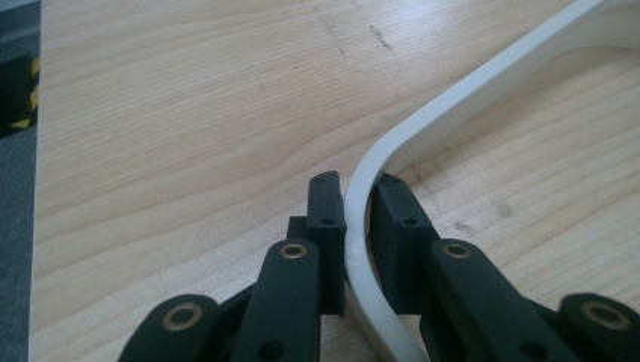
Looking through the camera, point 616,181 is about 4.6 inches away.
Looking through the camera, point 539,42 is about 4.0 inches away.
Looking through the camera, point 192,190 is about 5.1 inches away.
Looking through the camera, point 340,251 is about 3.0 inches away.
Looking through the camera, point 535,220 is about 4.5 inches away.
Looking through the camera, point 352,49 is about 6.4 inches away.
